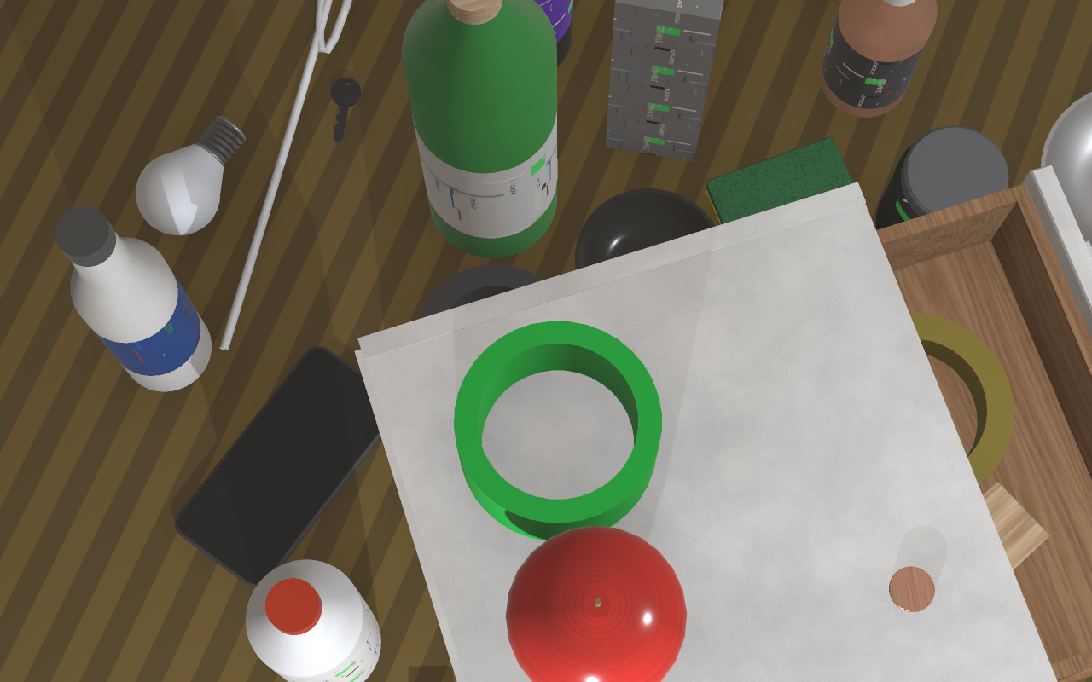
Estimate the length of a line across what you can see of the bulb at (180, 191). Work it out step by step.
True size ≈ 7.3 cm
Edge pixels: (143, 217), (231, 157)
Size in the image = √((231 − 143)² + (217 − 157)²) = 107 px
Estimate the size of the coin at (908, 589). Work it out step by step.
True size ≈ 2.2 cm
Edge pixels: (889, 589), (934, 589)
Size in the image = 934 − 889 = 45 px
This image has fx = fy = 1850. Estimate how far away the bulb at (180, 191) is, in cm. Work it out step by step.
Depth = focal length × true size / size in the image = 1850 × 7.3 / 107 = 126.2 cm
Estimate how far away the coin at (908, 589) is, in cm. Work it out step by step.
Depth = focal length × true size / size in the image = 1850 × 2.2 / 45 = 90.4 cm
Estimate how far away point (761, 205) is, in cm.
123.1
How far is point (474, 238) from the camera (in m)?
1.223
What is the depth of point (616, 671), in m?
0.822
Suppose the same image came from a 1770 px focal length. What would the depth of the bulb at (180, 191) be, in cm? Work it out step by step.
Depth = focal length × true size / size in the image = 1770 × 7.3 / 107 = 120.8 cm
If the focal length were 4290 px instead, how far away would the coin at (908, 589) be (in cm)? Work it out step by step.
Depth = focal length × true size / size in the image = 4290 × 2.2 / 45 = 209.7 cm
